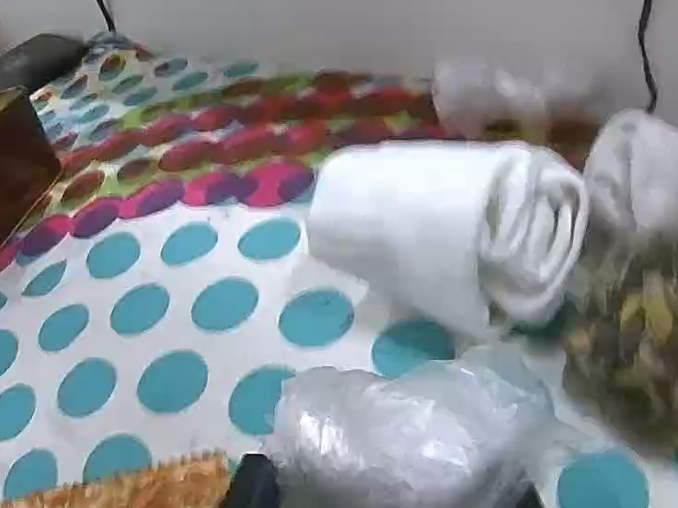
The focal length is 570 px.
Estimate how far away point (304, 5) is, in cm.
28.2
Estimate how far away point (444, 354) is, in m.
0.166
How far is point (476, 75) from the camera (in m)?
0.212
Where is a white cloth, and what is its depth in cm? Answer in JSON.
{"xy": [463, 231], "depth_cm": 12.7}
